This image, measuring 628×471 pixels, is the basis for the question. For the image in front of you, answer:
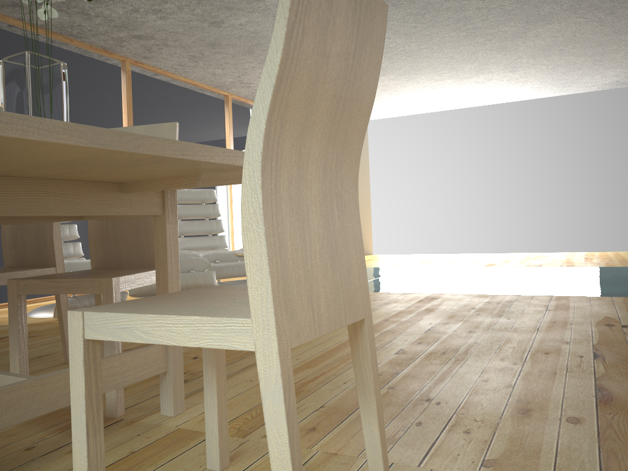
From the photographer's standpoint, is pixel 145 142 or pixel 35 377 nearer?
pixel 145 142

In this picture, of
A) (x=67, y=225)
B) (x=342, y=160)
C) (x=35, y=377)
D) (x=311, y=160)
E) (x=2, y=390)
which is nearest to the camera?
(x=311, y=160)

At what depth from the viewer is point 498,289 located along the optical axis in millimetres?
4377

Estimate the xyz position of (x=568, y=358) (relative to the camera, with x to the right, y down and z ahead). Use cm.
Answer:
(102, 56, 219)

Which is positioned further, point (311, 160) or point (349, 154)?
point (349, 154)

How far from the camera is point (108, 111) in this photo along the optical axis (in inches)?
220

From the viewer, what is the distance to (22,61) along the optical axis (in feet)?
4.14

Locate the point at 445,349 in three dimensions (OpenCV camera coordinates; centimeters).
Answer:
(59, 58, 242)

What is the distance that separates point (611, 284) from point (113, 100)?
196 inches

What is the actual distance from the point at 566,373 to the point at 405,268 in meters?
4.78

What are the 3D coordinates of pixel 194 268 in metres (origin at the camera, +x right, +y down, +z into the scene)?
(-0.80, 0.33, 3.66)

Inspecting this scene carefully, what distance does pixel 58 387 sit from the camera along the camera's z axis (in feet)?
4.48

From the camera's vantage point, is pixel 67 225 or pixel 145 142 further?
pixel 67 225

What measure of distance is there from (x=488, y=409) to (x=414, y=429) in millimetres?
282

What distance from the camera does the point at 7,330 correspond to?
340 centimetres

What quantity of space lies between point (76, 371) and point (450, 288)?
155 inches

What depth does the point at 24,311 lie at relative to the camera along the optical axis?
5.99 feet

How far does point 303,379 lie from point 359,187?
317 inches

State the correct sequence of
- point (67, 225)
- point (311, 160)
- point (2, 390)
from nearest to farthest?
1. point (311, 160)
2. point (2, 390)
3. point (67, 225)

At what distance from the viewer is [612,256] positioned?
7277mm

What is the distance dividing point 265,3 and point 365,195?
18.7 ft

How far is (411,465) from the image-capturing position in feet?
4.23

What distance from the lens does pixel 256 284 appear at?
824 mm
